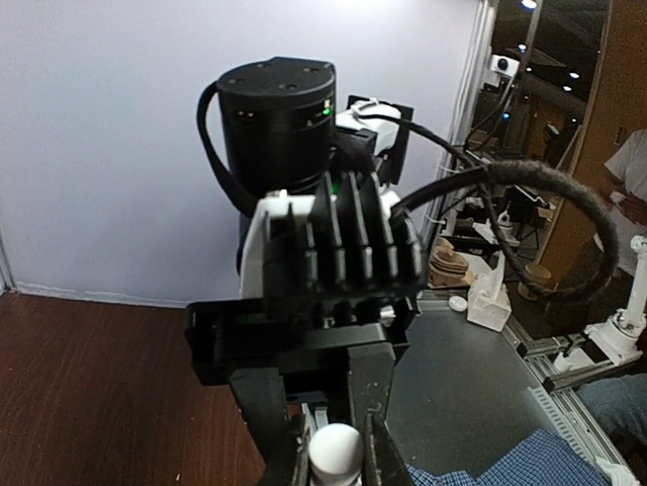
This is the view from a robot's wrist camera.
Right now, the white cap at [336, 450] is 16 millimeters from the gripper tips.
